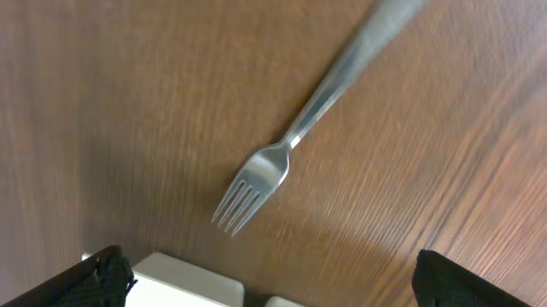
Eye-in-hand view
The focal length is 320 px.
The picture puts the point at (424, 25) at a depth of 162 millimetres.
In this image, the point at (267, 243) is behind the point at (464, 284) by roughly 164 millimetres.
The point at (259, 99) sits 195 millimetres from the camera.
